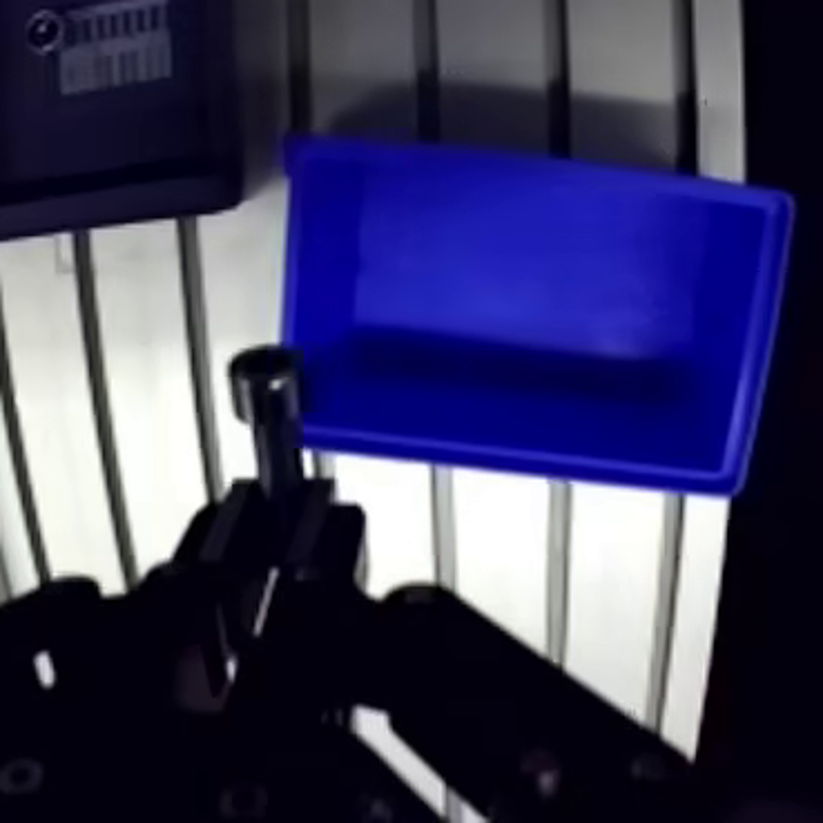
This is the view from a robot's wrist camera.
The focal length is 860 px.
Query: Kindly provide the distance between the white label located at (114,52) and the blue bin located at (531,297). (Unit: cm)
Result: 19.7
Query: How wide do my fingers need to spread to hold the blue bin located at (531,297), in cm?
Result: 10.0
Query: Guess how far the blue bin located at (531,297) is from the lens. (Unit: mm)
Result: 334
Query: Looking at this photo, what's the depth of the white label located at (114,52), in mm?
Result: 303
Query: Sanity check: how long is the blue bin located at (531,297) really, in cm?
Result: 16.9
